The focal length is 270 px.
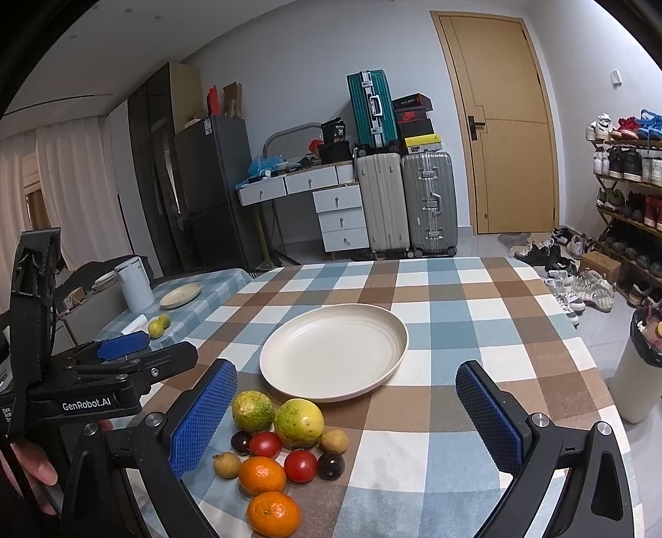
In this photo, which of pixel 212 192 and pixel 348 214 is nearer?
pixel 348 214

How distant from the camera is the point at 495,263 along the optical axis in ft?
1.862

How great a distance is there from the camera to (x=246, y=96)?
8.166 feet

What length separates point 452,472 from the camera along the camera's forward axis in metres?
0.173

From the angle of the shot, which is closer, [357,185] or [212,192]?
[357,185]

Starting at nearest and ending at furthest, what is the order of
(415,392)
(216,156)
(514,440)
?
(514,440) < (415,392) < (216,156)

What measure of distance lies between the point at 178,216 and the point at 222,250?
31.09 inches

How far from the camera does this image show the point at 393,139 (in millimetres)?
1875

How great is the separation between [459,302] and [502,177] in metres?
2.624

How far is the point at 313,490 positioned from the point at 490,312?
388mm

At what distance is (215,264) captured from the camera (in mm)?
2760

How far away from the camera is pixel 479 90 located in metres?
1.970

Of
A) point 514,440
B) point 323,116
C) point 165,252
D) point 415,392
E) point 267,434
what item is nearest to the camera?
point 514,440

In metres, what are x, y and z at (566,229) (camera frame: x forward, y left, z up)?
(1.885, -2.382, 0.461)

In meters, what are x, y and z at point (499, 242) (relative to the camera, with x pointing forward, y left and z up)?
(2.214, -1.634, 0.283)

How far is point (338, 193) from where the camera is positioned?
208.0 centimetres

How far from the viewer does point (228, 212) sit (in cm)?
240.5

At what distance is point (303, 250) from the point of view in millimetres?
2901

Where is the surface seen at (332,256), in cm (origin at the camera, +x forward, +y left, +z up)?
(241.8, -1.4, 11.0)

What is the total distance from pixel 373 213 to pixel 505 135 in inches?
70.19

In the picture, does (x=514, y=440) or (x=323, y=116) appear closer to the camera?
(x=514, y=440)

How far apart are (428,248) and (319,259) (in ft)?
3.358

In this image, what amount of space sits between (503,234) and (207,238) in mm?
3191
